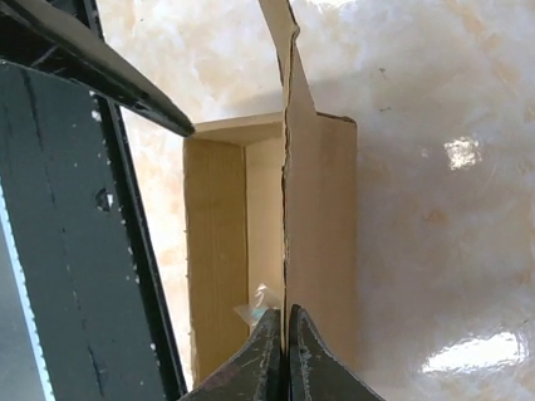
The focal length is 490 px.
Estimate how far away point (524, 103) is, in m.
0.27
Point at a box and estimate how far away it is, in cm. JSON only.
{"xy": [270, 177], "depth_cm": 32.8}
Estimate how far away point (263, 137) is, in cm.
31.0
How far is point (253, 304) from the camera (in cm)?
34.3
